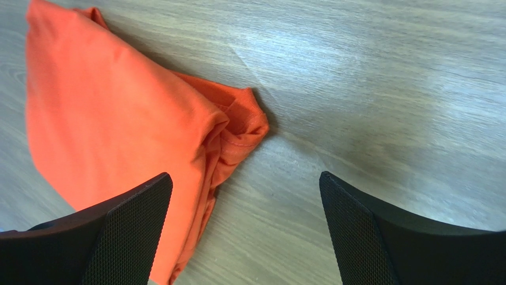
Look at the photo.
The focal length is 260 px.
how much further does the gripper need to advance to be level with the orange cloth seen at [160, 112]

It's 5.3 centimetres.

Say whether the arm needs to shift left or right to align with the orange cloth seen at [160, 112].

Easy: left.

